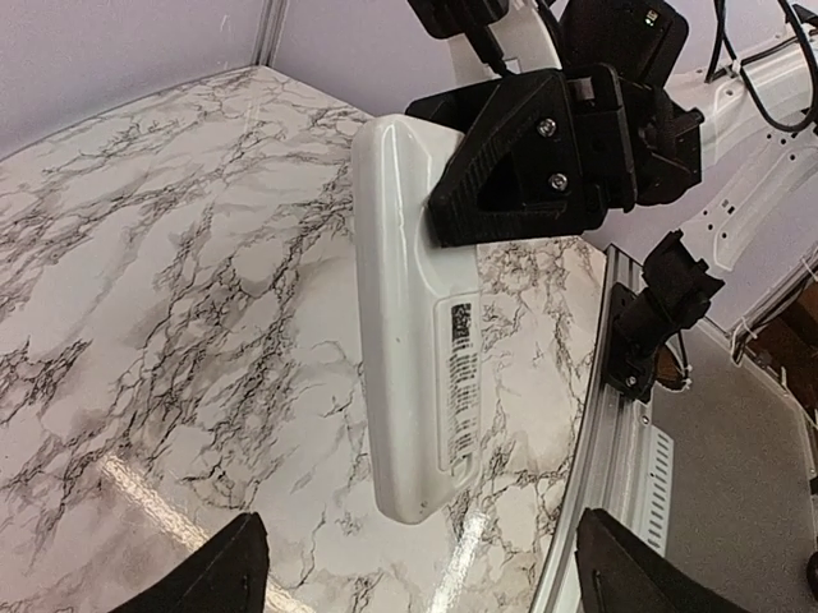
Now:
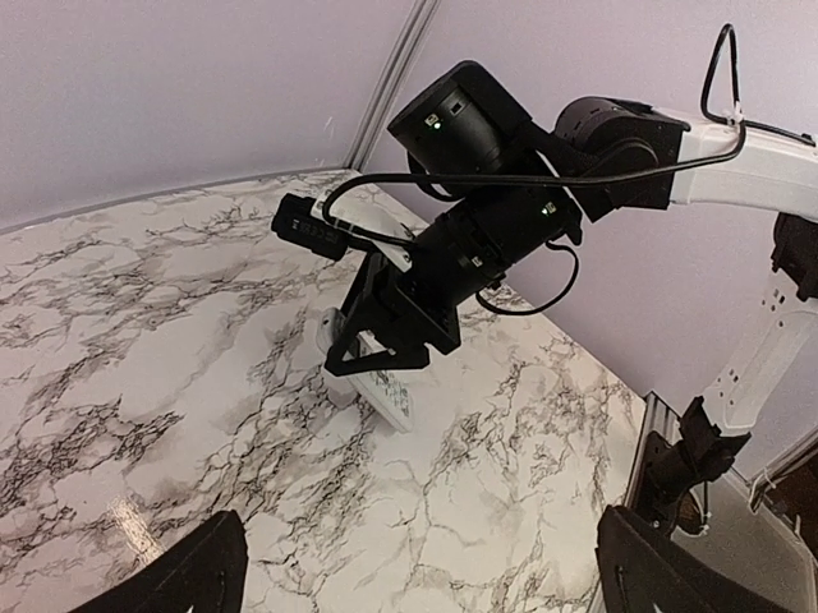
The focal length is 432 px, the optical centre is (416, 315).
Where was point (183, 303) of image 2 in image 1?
[83, 229]
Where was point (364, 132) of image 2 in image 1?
[266, 25]
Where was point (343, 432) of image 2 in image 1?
[260, 321]
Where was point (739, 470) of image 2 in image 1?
[714, 320]
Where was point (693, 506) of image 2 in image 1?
[671, 359]
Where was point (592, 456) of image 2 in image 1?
[551, 313]
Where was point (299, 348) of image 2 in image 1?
[207, 244]
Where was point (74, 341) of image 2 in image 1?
out of view
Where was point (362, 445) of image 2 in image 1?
[283, 331]
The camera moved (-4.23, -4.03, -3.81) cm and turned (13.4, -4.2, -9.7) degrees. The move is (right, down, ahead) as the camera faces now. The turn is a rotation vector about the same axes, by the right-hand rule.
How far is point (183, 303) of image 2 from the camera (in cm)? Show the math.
Same point in image 1: (83, 229)
Lens distortion: too large to triangulate
Depth: about 39.9 cm
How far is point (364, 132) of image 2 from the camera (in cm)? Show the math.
Same point in image 1: (266, 25)
Lens distortion: too large to triangulate
Depth: about 81.3 cm
